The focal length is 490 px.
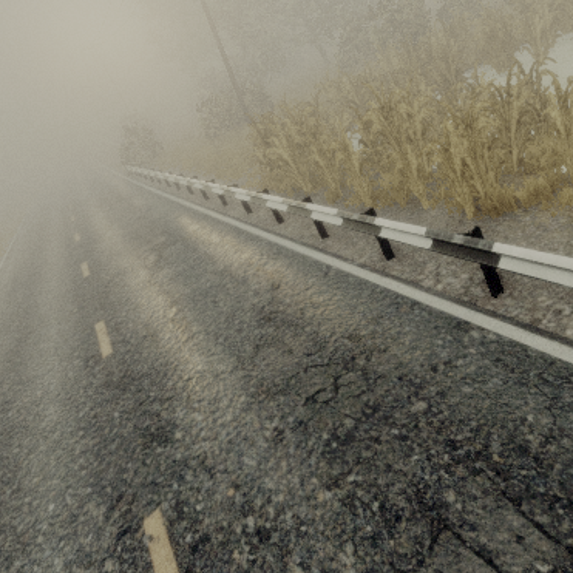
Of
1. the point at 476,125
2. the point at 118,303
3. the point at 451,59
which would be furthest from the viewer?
the point at 451,59

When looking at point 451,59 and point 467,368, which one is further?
point 451,59

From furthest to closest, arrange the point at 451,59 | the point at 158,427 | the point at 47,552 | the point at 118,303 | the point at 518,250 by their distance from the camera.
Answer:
the point at 451,59 → the point at 118,303 → the point at 158,427 → the point at 47,552 → the point at 518,250

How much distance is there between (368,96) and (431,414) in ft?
39.6

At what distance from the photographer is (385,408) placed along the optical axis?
4737mm

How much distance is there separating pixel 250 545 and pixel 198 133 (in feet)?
107

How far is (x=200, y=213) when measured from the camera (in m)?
14.3

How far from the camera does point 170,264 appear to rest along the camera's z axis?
11255mm

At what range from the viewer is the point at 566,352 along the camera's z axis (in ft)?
14.3

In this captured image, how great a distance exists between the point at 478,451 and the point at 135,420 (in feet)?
13.8

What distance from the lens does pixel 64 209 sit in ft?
98.3

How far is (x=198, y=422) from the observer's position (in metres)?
5.87

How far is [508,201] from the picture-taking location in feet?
22.4

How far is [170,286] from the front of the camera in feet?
32.9

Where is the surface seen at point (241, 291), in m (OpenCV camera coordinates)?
(-0.74, 0.02, 8.36)

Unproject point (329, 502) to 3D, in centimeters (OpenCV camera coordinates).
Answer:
(35, 166, 418)

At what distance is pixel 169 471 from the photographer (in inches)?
213

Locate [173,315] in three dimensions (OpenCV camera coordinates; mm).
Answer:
(-1921, 433, 8717)

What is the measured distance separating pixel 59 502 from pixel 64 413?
1.95m

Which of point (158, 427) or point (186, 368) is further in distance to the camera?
point (186, 368)

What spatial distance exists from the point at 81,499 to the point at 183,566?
6.32 feet

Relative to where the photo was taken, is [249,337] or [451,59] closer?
[249,337]

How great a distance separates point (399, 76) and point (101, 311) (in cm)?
1084
